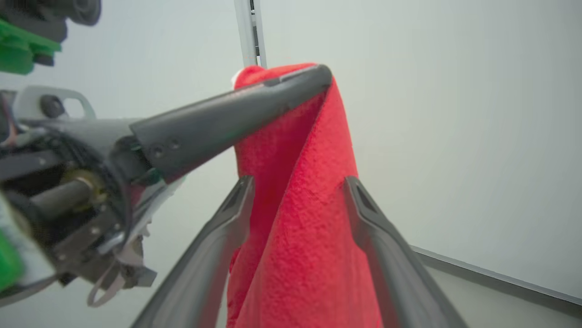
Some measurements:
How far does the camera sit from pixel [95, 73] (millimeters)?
462 mm
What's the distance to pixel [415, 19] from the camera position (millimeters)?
467 mm
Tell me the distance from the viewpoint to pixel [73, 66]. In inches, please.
17.5 in
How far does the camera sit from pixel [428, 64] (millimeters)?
486 mm
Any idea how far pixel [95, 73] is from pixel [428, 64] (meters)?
0.727 m
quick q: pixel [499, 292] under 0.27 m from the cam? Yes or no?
no
